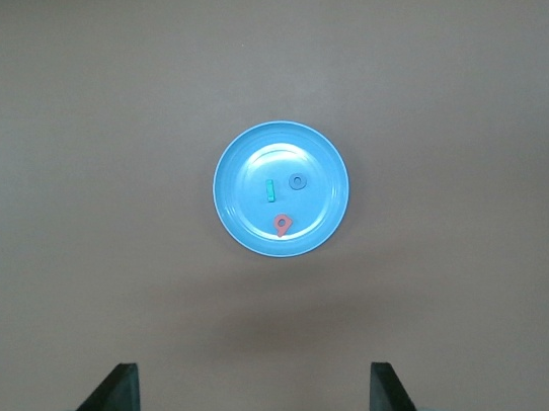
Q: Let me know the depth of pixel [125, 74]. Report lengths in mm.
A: It's roughly 584 millimetres from the lens.
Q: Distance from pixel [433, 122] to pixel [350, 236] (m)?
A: About 0.208 metres apart.
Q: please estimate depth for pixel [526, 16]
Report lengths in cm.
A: It's roughly 57.0 centimetres from the lens.
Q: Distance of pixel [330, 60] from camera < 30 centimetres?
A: No
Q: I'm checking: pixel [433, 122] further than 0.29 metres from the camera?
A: Yes
